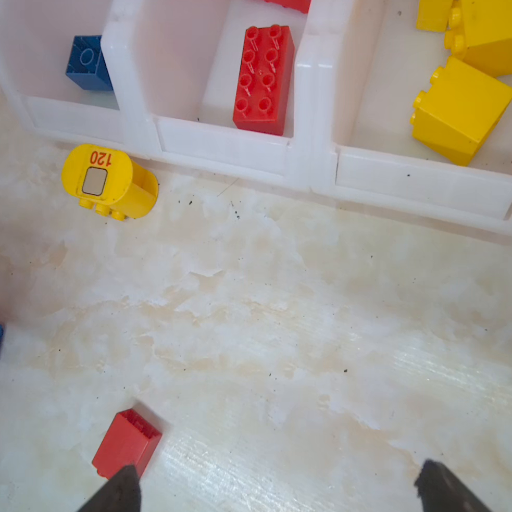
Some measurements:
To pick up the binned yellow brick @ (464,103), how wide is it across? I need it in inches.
Just about 1.5 inches.

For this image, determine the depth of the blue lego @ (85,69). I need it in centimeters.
Roughly 28.5 centimeters.

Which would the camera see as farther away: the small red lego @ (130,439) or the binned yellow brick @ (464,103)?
The small red lego.

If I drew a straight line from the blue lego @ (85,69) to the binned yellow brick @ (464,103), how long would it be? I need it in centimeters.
Close to 28.5 centimeters.

